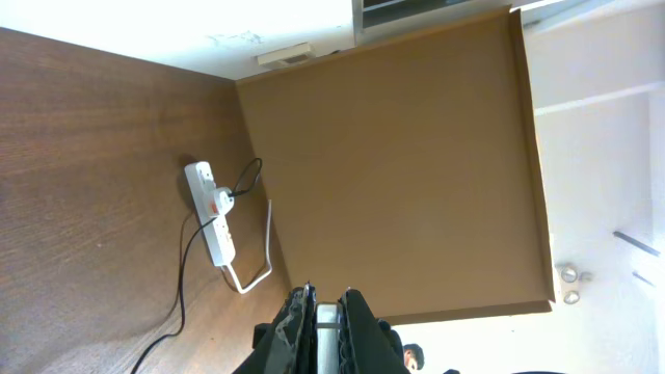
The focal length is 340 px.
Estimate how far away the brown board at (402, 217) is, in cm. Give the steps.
True span: about 83.5 cm
Edges: (377, 44), (418, 320)
Apparent span = sqrt((418 - 377)^2 + (320 - 44)^2) = 279 px
Depth = focal length * true span / apparent span = 340 * 83.5 / 279 = 101.8 cm
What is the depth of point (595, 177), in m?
2.44
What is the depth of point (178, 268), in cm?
54.5
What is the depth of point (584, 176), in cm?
245.1
